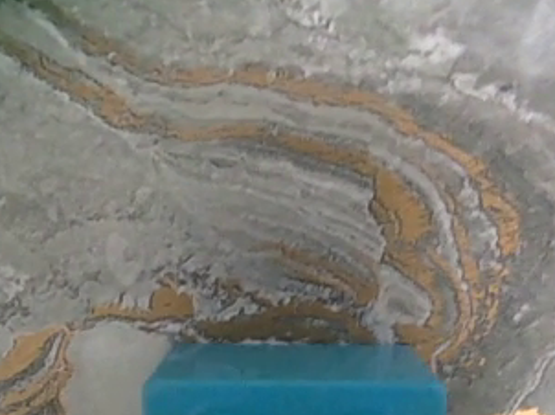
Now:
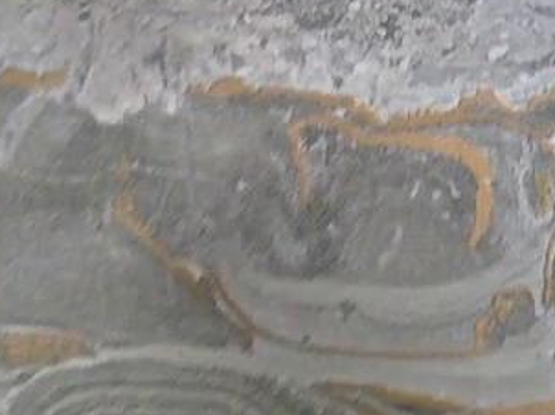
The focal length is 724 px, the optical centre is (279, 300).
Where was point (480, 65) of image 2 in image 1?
out of view
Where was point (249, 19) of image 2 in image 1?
out of view
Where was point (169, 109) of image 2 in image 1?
out of view
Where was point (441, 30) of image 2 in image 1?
out of view
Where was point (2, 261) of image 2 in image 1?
out of view
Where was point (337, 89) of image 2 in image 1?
out of view
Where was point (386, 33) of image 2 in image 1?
out of view
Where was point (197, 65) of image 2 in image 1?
out of view
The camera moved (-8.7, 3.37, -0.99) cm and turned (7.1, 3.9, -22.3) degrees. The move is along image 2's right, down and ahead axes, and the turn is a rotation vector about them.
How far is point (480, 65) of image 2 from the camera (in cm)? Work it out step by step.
In image 1: out of view, so can't triangulate
Depth by eye ≈ 9.8 cm
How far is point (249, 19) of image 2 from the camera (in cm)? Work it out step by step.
In image 1: out of view, so can't triangulate
Depth by eye ≈ 9.7 cm
